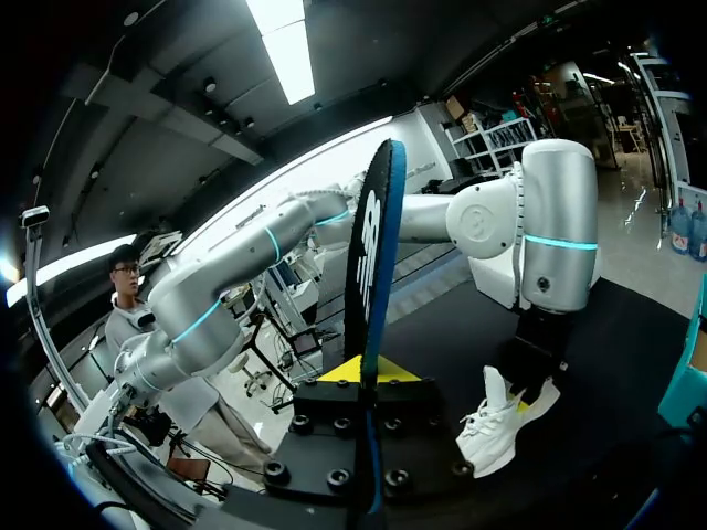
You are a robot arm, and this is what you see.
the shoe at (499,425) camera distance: 0.26m
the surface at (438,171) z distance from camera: 4.49m
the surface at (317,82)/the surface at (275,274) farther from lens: the surface at (317,82)
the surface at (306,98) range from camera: 3.22m
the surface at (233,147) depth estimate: 2.75m
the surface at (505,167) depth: 3.39m
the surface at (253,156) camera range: 3.61m
